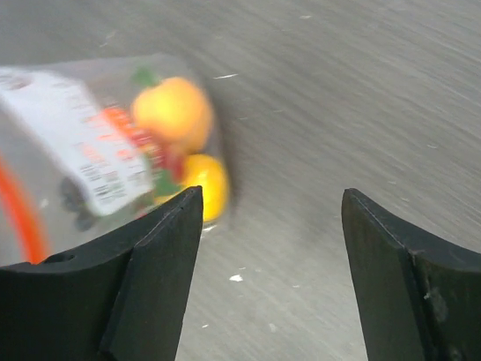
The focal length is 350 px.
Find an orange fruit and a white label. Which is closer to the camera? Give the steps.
Orange fruit: at (173, 109), depth ≈ 33.8 cm
White label: at (56, 109), depth ≈ 22.6 cm
Depths: 22.6 < 33.8
Answer: white label
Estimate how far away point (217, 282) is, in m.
0.389
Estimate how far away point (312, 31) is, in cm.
42.2
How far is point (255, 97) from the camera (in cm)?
42.0
